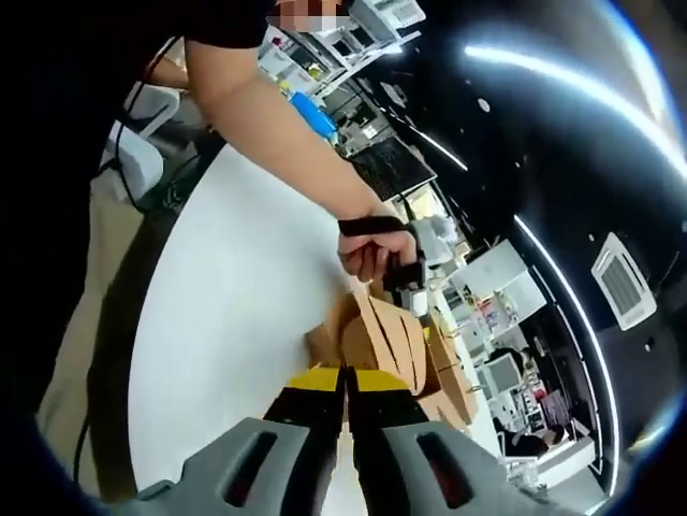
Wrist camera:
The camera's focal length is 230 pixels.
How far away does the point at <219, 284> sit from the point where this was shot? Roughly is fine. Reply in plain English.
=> Along the camera's viewing axis, the point at <219, 284> is 7 inches out.
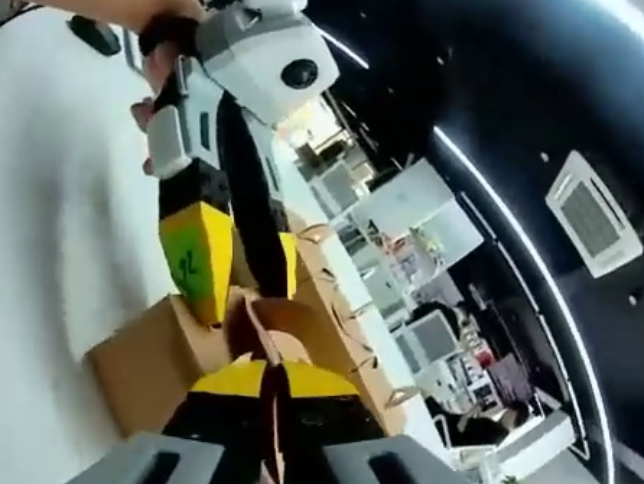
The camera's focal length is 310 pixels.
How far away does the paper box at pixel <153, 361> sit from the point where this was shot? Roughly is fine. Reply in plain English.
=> Along the camera's viewing axis, the paper box at pixel <153, 361> is 4 inches out.
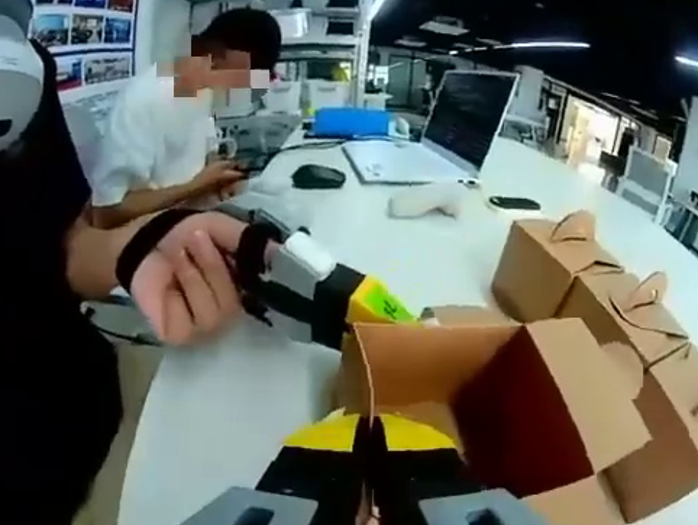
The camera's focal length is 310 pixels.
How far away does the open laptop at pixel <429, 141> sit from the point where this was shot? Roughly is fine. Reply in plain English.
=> Along the camera's viewing axis, the open laptop at pixel <429, 141> is 32 inches out.
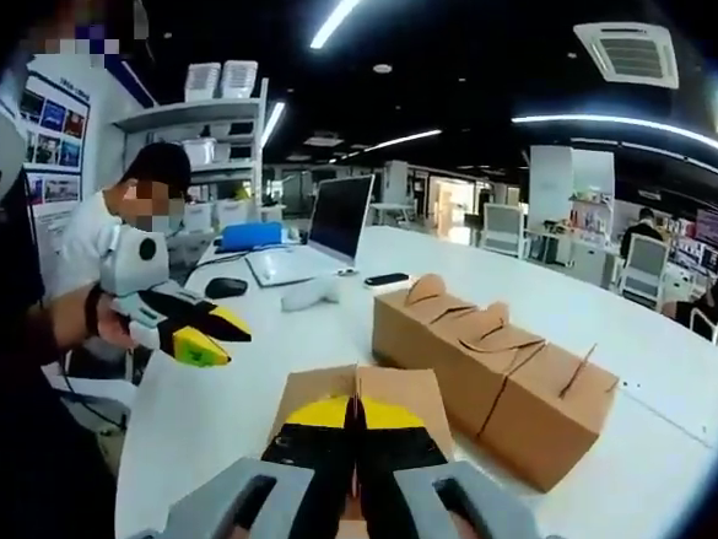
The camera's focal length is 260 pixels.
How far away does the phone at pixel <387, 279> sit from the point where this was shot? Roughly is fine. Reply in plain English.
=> Along the camera's viewing axis, the phone at pixel <387, 279> is 24 inches out.
